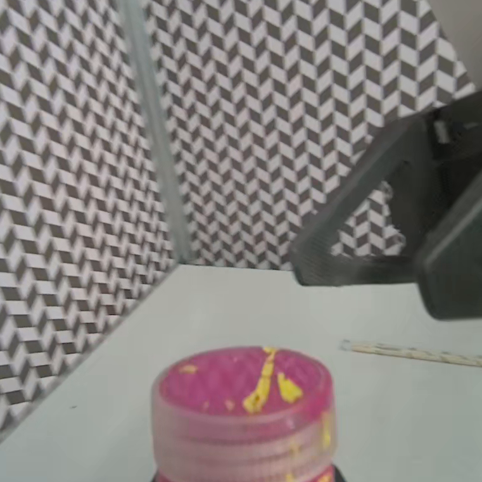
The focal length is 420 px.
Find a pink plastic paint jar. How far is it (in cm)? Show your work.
Pixel: (241, 404)
Opposite edges: (158, 467), (332, 467)
Size in the image = 332 - 158 = 174 px
Real size ≈ 3.0 cm
Depth = focal length × real size / size in the image = 420 × 3.0 / 174 = 7.2 cm
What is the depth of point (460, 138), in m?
0.163
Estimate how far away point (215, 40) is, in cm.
68.3
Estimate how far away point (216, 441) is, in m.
0.068
